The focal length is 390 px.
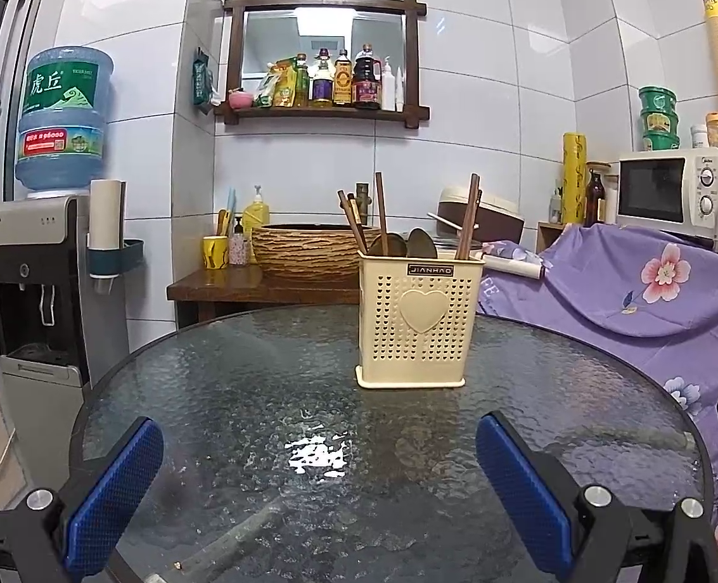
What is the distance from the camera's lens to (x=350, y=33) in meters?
1.27

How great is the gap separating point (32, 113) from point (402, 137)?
1.22m

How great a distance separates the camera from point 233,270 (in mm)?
1205

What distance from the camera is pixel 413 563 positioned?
20.2 cm

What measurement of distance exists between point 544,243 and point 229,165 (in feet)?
4.18

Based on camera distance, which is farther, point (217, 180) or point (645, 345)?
point (217, 180)

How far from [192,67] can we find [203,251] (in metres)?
0.62

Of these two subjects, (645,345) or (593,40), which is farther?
(593,40)

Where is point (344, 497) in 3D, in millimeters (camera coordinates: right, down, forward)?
(-8, 156, 266)

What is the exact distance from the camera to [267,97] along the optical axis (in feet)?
3.96

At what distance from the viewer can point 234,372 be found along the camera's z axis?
47.8 centimetres

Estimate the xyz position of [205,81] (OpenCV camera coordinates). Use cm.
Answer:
(-45.8, -65.9, 101.1)

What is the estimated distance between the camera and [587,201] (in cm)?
118.3

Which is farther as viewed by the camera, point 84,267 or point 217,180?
point 217,180

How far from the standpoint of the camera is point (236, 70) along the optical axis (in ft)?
4.05

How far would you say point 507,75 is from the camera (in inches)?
53.02

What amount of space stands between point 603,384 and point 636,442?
15.8cm

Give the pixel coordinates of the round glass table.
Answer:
(196, 386)
